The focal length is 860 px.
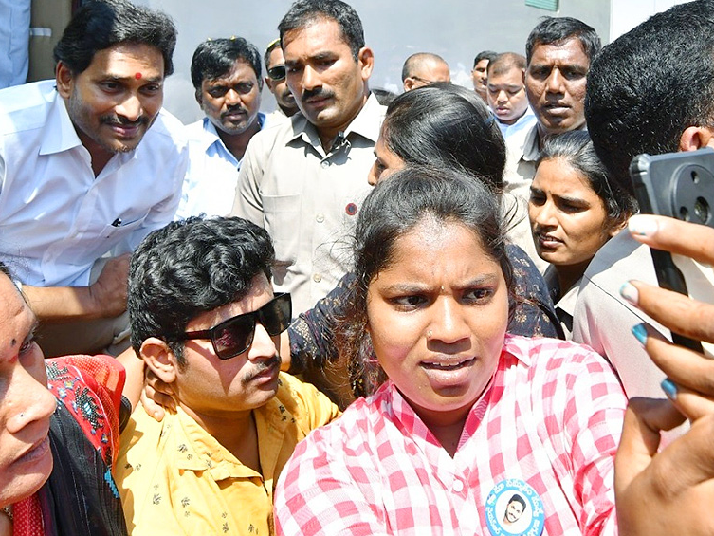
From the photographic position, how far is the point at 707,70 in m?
1.83

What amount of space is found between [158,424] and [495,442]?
889 mm

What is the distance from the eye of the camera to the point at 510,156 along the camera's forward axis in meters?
4.55

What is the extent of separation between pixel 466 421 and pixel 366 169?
2232 millimetres

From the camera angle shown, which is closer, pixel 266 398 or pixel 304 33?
pixel 266 398

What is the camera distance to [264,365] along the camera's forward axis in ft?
6.82

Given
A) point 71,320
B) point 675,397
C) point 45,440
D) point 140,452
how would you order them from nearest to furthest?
point 675,397, point 45,440, point 140,452, point 71,320

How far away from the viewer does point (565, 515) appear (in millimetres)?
1477

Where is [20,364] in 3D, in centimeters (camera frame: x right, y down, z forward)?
(-57, 16, 144)

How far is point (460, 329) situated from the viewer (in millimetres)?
1619

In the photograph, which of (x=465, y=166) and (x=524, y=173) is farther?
(x=524, y=173)

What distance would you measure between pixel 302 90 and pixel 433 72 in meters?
2.81

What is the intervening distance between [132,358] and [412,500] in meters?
1.08

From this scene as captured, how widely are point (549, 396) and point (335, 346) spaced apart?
0.83 meters

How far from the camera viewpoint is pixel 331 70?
3896 millimetres

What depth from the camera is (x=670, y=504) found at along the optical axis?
2.93 ft

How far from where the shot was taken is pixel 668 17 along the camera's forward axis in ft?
6.38

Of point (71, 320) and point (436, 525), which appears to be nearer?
point (436, 525)

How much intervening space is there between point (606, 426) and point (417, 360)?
1.19ft

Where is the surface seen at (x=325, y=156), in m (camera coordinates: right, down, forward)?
(-0.14, -0.49, 3.80)

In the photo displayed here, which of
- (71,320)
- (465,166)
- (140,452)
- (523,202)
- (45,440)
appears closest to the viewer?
(45,440)

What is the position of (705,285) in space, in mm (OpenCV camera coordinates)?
(353, 18, 883)

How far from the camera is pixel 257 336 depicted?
82.4 inches
